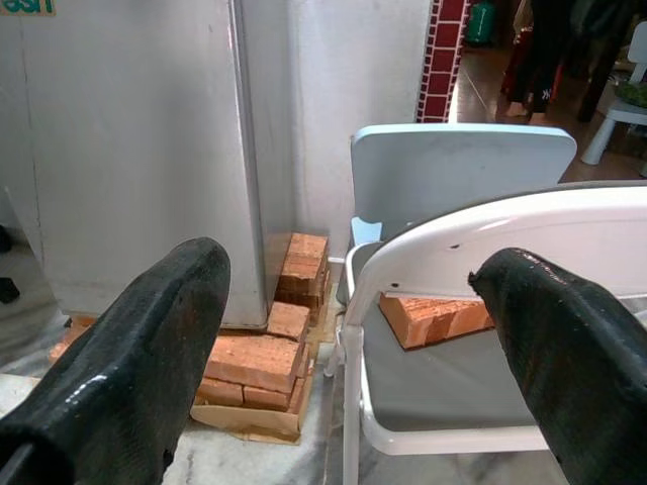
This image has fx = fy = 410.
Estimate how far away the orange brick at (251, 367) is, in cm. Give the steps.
Real span ≈ 9.6 cm
Edges: (248, 385), (257, 336)
Apparent span = √((257 − 248)² + (385 − 336)²) = 50 px
Distance from the camera = focal length × real span / apparent span = 410 × 9.6 / 50 = 78.7 cm
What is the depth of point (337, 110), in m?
1.000
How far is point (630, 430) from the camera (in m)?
0.060
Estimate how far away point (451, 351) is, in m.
0.548
